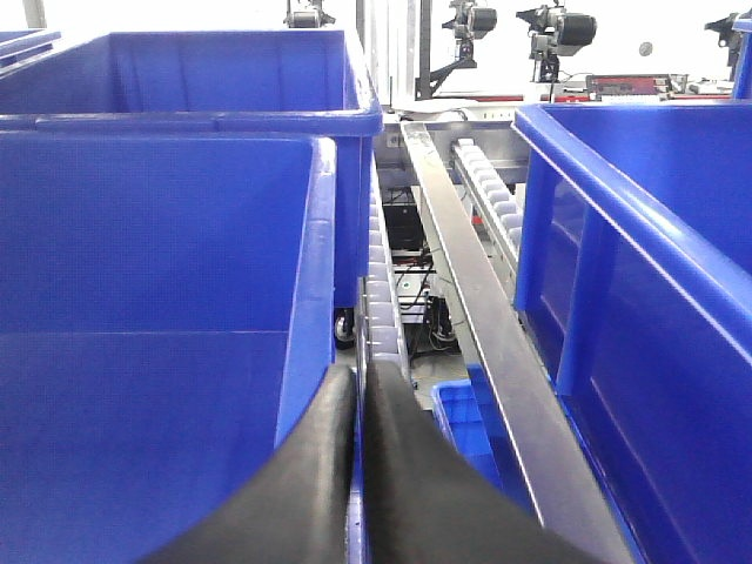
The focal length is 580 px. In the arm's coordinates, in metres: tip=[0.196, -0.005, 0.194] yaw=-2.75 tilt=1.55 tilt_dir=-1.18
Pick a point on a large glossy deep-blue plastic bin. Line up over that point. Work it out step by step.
Large glossy deep-blue plastic bin: pixel (636, 281)
Where the gripper would land: below the image
Offset right in the image ≈ 0.146 m
Offset up in the image ≈ 0.176 m
Image right, in the arm's axes = (cos(yaw), sin(yaw)) = (cos(-2.75), sin(-2.75)) = (-0.924, -0.382)
Image up, in the arm's axes = (-sin(yaw), cos(yaw)) = (0.382, -0.924)
Move = offset right · image right + offset up · image up = 0.146 · (-0.924, -0.382) + 0.176 · (0.382, -0.924) = (-0.068, -0.218) m
Target = tip + move = (0.196, -0.005) + (-0.068, -0.218) = (0.128, -0.223) m
Length of the move = √((-0.068)² + (-0.218)²) = 0.228 m
Lined up already (within 0.02 m)? 0.228 ≥ 0.02, so no
